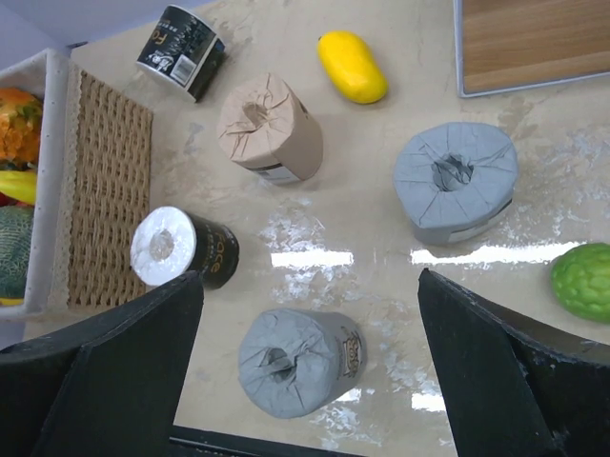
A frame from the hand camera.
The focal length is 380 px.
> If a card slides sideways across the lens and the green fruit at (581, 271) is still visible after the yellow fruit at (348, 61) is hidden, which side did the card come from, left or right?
left
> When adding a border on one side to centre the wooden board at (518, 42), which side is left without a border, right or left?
left
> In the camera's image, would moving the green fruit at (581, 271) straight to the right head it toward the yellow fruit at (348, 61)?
no
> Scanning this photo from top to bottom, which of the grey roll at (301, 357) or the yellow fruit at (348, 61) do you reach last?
the grey roll
